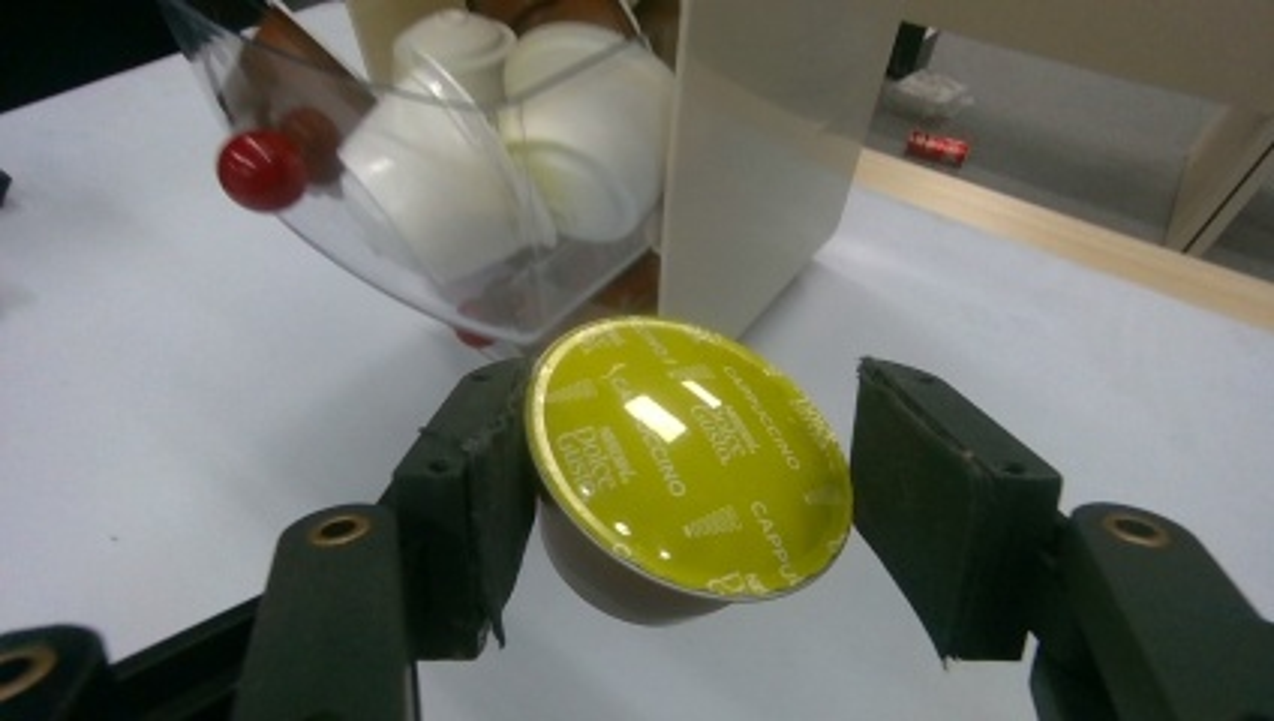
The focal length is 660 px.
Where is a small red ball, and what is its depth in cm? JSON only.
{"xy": [259, 160], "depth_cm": 13.4}
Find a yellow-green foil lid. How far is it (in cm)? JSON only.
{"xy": [686, 455], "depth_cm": 9.6}
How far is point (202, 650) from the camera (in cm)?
6.1
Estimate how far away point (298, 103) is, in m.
0.136
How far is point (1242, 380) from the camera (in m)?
0.288
